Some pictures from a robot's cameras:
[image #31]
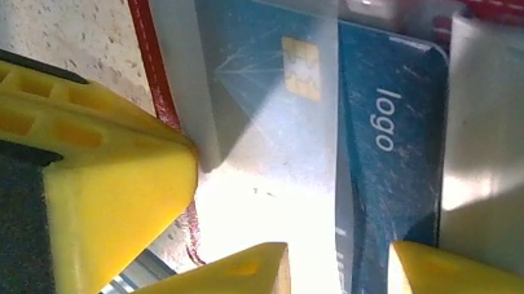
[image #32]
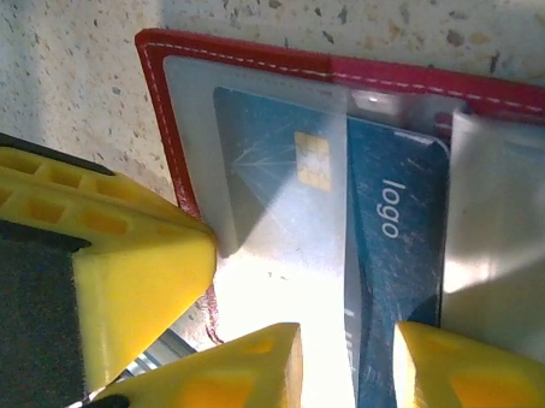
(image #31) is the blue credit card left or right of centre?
right

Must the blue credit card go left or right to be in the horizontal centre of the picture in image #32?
left

